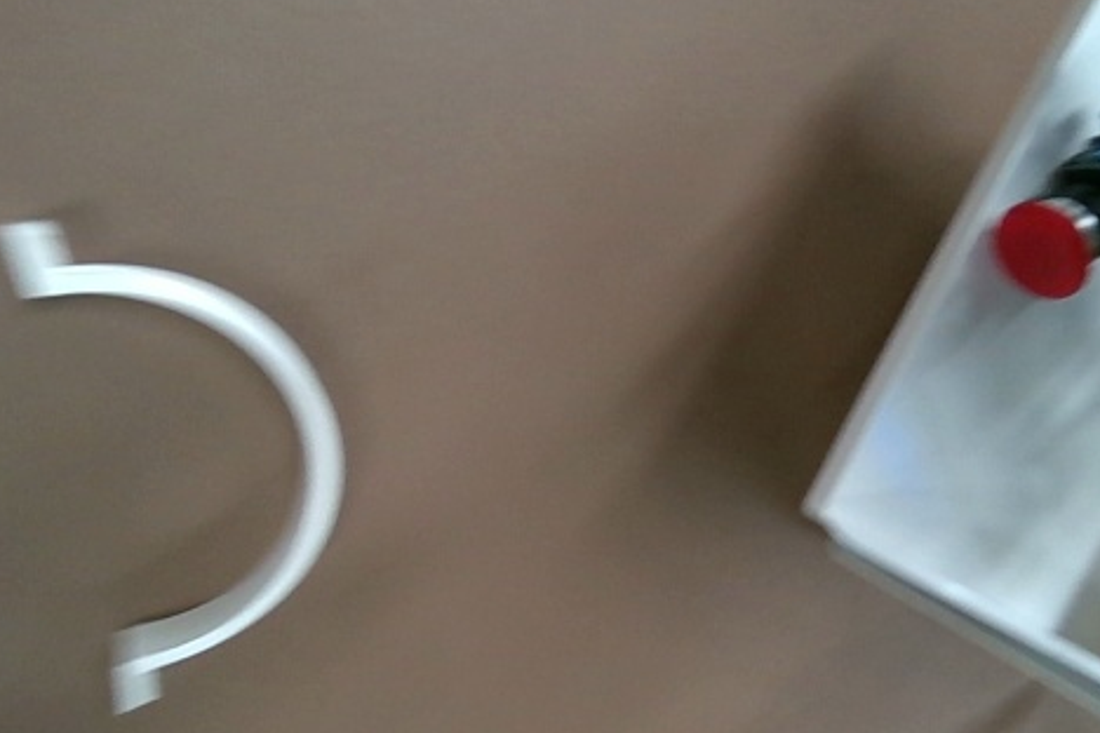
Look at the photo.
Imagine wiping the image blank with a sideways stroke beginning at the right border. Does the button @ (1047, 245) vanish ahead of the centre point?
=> yes
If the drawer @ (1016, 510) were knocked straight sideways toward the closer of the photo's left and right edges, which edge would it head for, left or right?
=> right
